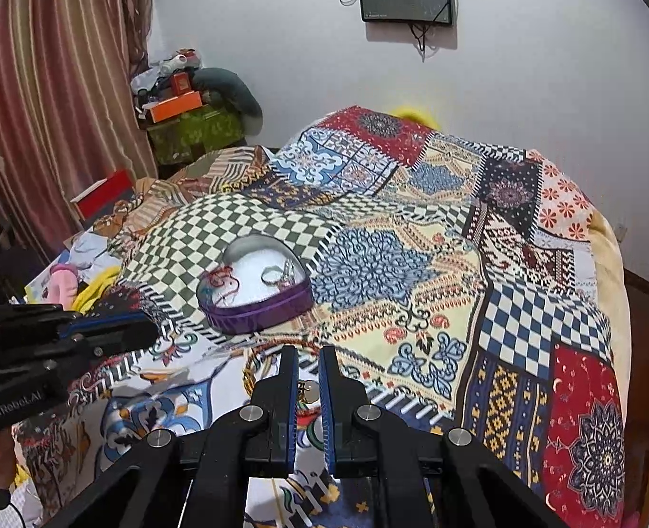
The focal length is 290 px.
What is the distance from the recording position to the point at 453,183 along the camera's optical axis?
0.56 meters

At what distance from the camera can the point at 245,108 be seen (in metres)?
1.52

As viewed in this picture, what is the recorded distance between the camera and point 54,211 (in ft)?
3.67

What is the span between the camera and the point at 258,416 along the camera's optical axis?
72mm

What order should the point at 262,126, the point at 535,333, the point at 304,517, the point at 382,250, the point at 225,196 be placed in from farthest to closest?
the point at 262,126 > the point at 225,196 > the point at 382,250 > the point at 535,333 > the point at 304,517

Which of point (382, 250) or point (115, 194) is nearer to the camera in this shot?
point (382, 250)

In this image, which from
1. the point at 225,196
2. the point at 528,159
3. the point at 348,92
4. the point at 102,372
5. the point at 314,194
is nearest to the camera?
the point at 102,372

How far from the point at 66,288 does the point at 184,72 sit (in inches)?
49.55

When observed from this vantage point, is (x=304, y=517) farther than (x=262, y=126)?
No

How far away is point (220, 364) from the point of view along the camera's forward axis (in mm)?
191

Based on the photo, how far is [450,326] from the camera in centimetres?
20.9

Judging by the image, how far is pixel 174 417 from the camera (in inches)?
5.98

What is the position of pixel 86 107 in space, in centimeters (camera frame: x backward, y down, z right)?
(-114.1, -98.3, -138.9)

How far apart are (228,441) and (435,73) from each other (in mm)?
1432

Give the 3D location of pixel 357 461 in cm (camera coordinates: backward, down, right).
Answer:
(-6.3, 5.0, 1.0)

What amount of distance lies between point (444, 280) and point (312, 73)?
1.47m

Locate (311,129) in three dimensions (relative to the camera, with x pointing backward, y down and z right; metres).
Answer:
(-0.615, -0.303, -0.025)

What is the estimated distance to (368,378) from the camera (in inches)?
7.15

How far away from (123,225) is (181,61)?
1.16 m

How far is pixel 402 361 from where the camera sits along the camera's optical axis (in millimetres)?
190

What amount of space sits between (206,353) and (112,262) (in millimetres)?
628

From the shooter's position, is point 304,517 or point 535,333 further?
point 535,333

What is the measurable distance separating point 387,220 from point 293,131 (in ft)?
4.81
